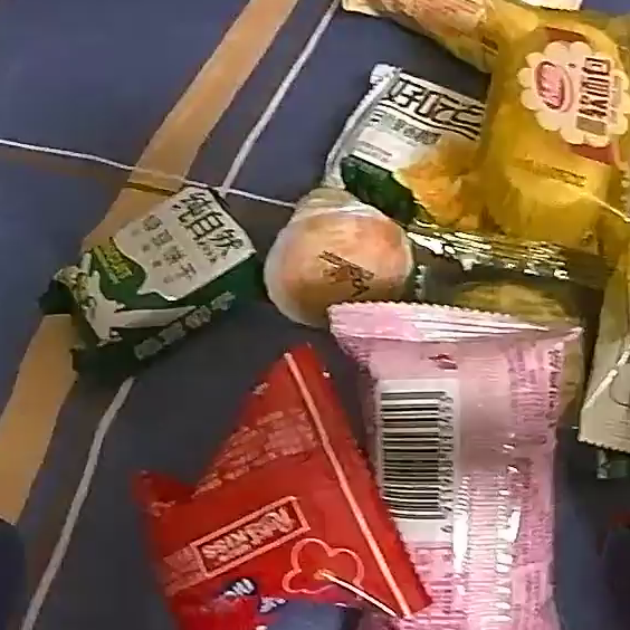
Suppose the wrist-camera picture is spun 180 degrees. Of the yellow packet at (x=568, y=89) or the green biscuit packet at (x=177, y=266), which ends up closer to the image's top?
The green biscuit packet.
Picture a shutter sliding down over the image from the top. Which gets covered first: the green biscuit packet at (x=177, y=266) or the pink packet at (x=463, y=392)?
The green biscuit packet.
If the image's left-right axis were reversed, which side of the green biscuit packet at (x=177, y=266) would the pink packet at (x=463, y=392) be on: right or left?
Left.
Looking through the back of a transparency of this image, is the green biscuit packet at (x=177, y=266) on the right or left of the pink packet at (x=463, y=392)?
Right.
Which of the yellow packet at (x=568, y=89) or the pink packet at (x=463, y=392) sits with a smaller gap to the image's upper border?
The yellow packet.
